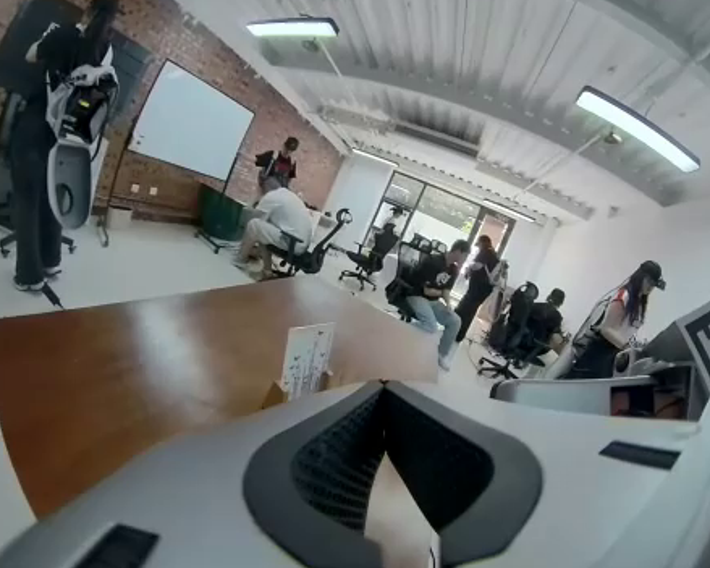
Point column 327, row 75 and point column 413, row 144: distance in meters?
1.98 metres
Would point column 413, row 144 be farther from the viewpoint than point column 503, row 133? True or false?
True
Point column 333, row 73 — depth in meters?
2.77 metres
